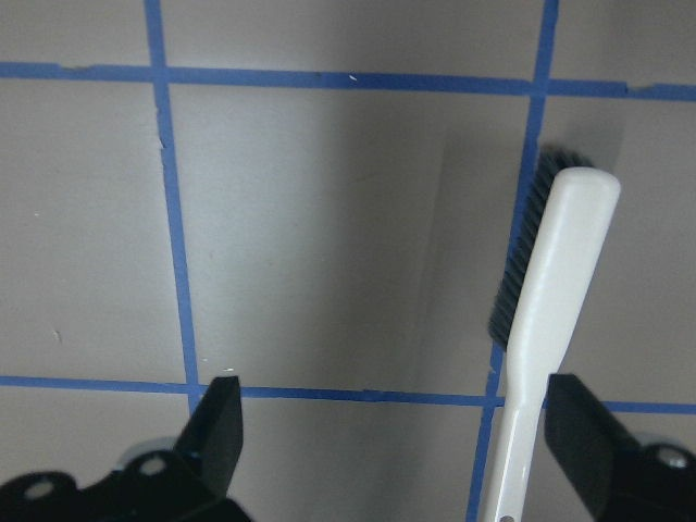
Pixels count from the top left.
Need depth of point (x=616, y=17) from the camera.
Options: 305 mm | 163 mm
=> 305 mm
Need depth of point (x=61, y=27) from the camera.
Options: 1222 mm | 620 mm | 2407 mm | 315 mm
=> 315 mm
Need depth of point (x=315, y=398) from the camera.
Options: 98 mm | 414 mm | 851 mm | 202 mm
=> 414 mm
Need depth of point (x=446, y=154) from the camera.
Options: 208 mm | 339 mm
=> 339 mm
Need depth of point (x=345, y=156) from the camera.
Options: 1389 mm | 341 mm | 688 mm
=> 341 mm
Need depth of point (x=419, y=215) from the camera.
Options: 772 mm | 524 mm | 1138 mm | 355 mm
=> 355 mm
